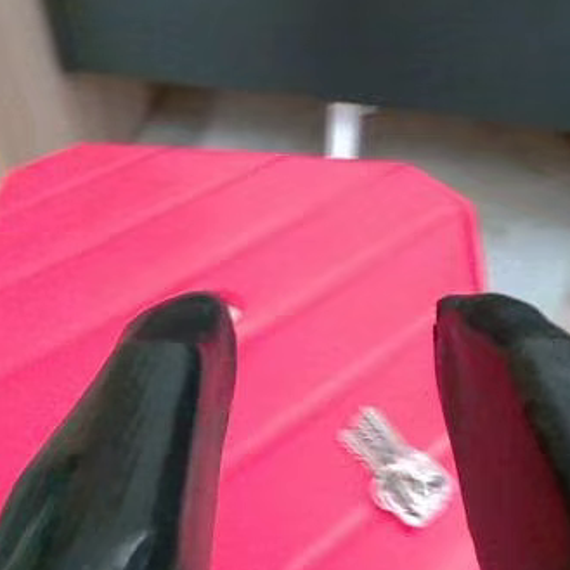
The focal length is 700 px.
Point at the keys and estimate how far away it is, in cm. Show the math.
Position in the image: (394, 468)
Endpoints: (345, 430), (439, 512)
Size in pixels = √((439 - 345)² + (512 - 430)²) = 125 px
Real size ≈ 4.2 cm
Depth = focal length · real size / size in pixels = 700 · 4.2 / 125 = 23.5 cm
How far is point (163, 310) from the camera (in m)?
0.082
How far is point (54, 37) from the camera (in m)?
0.832
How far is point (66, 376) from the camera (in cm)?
26.6
